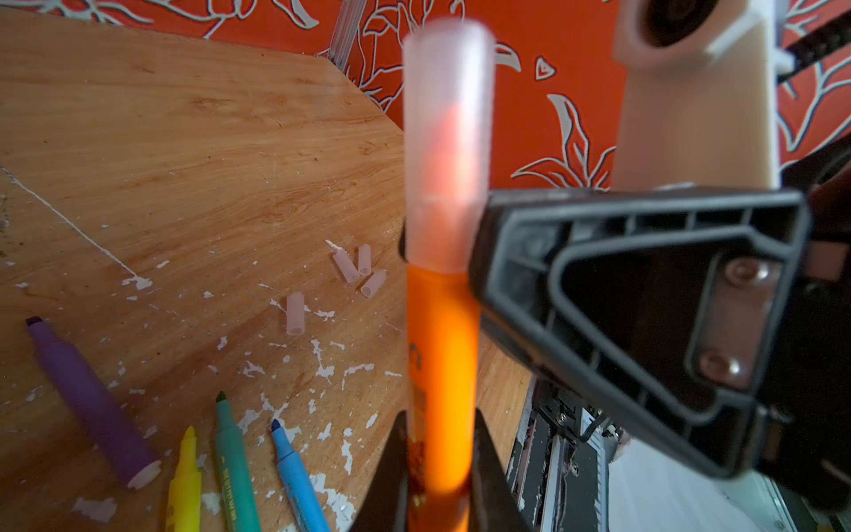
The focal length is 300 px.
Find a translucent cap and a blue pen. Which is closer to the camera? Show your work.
Translucent cap: pixel (450, 56), depth ≈ 5.0 cm
Blue pen: pixel (306, 506), depth ≈ 19.7 cm
Comparison: 5.0 < 19.7
Answer: translucent cap
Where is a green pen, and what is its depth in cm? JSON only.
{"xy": [237, 490], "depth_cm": 18.4}
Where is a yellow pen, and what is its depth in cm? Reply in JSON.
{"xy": [184, 488], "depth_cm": 17.5}
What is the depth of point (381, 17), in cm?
69.8
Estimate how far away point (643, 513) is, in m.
0.362
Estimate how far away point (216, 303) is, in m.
0.255
